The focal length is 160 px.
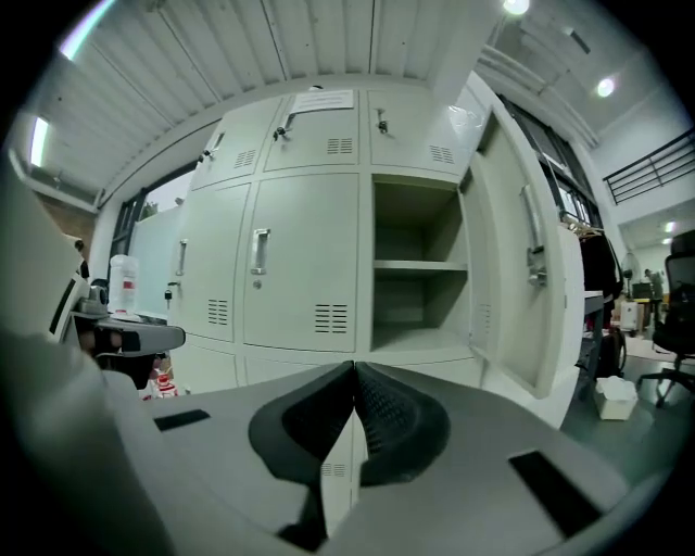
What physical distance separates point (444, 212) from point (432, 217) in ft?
0.21

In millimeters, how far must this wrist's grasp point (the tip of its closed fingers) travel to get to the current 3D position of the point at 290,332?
271

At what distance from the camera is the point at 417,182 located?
38.5cm

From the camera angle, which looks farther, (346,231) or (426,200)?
(426,200)

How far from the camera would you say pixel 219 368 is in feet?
1.10

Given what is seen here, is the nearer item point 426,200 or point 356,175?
point 356,175

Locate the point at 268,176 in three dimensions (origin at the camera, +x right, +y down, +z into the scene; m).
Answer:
(-0.221, -0.287, 0.377)

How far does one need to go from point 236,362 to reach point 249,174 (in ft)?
1.68

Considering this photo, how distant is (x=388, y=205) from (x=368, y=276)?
1.000 ft

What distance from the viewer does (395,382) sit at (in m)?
0.07

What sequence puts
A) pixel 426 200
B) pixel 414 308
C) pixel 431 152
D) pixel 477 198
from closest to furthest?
1. pixel 477 198
2. pixel 431 152
3. pixel 426 200
4. pixel 414 308

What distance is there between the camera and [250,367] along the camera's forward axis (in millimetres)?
335

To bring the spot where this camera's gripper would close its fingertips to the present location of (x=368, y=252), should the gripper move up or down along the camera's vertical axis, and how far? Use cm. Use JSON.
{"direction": "up", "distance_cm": 11.5}

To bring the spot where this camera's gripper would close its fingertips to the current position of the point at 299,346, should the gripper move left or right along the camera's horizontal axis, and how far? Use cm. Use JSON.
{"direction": "left", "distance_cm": 10.4}

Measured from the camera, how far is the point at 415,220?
2.040 ft

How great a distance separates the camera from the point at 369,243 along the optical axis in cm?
35.2

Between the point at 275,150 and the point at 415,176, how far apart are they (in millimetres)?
408

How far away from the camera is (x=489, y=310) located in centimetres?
28.7

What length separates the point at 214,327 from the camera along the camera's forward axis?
0.35m

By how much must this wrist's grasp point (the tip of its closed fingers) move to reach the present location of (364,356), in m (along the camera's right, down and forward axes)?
(0.038, 0.107, 0.225)

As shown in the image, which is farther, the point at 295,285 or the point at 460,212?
the point at 460,212

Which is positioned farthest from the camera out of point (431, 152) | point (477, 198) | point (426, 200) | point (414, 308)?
point (414, 308)

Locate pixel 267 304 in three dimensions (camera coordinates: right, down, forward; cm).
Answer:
(-18.5, 5.2, 34.7)

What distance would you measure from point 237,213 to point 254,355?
36.6cm

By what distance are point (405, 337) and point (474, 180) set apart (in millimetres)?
459

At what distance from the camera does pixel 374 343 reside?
0.39 metres

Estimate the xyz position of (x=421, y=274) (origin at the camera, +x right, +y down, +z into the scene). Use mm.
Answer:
(238, -24, 517)
